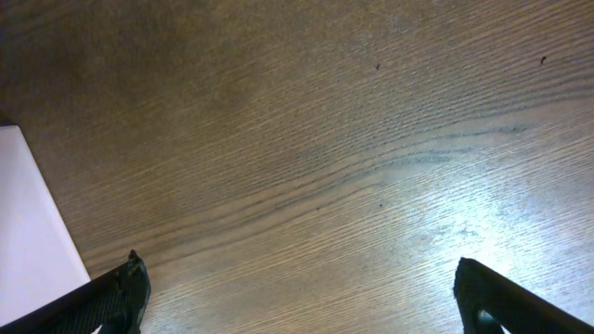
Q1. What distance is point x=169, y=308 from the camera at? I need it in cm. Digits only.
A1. 22.2

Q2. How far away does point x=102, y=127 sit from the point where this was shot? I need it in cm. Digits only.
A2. 18.9

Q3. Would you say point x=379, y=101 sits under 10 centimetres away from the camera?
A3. No.

